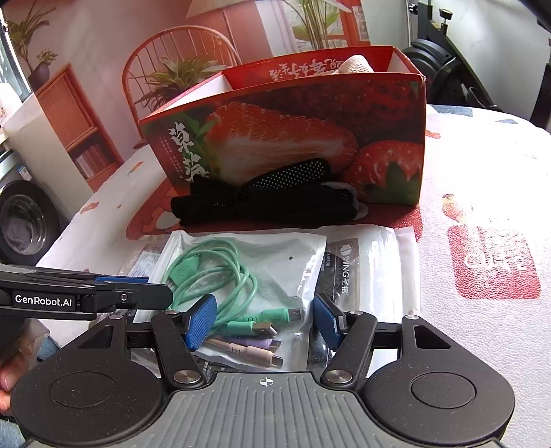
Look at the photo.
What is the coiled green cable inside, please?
A clear plastic bag
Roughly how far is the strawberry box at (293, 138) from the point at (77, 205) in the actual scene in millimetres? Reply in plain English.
Approximately 1512 millimeters.
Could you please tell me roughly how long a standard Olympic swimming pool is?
An Olympic swimming pool is 50 metres long.
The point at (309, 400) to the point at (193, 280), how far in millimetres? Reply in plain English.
I'd say 146 millimeters.
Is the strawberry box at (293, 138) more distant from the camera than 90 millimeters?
yep
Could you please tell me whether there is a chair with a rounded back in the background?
Yes, there is.
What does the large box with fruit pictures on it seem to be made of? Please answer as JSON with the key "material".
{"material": "cardboard"}
